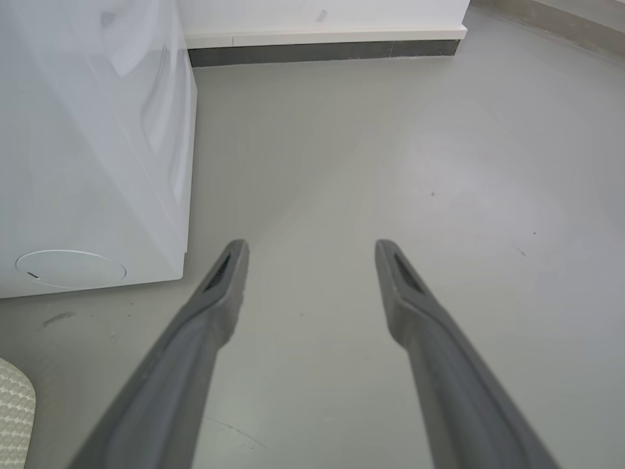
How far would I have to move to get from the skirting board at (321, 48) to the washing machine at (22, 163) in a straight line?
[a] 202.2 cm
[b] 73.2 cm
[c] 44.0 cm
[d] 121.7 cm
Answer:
b
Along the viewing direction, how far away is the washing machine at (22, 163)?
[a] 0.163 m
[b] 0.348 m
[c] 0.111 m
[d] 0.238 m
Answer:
d
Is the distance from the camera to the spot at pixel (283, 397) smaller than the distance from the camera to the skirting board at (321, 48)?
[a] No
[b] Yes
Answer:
b
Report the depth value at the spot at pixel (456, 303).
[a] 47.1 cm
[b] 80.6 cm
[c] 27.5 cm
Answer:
a
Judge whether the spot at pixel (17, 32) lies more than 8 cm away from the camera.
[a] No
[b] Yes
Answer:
b
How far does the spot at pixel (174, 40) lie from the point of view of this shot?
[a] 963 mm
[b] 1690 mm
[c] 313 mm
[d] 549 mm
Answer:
d
